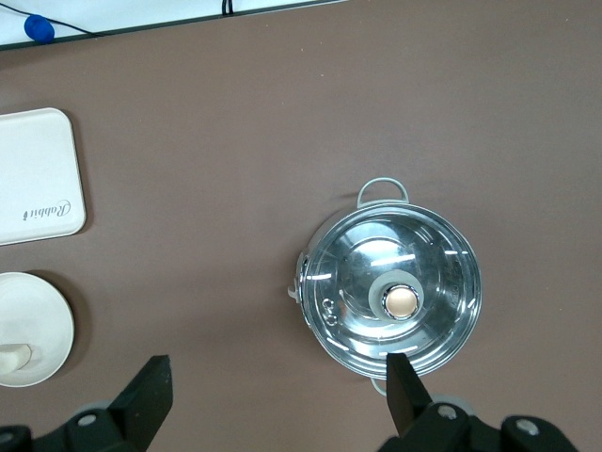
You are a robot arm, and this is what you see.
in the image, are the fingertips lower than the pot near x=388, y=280 yes
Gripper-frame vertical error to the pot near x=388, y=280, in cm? 4.0 cm down
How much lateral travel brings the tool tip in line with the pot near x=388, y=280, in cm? 12.0 cm right
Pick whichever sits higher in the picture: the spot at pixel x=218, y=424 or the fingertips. the fingertips
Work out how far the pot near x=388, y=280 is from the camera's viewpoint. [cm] 45.8 cm
